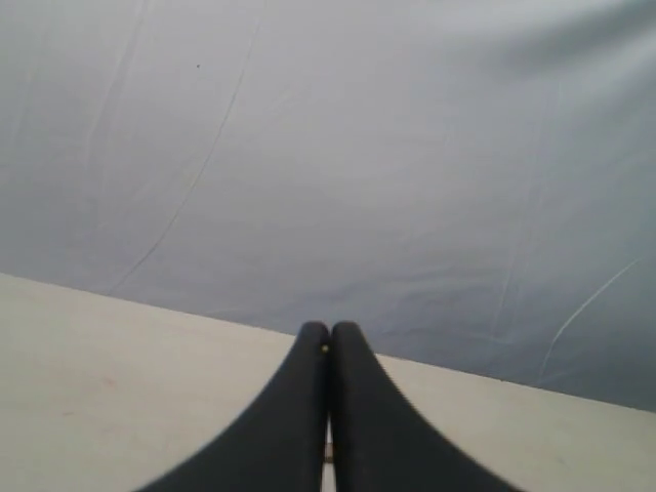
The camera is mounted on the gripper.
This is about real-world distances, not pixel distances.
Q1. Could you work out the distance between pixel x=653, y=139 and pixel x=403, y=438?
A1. 106.3 cm.

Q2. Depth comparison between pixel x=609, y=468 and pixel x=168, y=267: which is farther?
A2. Pixel x=168, y=267.

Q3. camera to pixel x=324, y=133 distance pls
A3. 79.6 cm.

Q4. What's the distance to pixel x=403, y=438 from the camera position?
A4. 7.1 cm.

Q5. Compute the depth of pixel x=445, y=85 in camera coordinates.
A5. 82.1 cm.

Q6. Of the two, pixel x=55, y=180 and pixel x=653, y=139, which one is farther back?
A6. Pixel x=653, y=139.

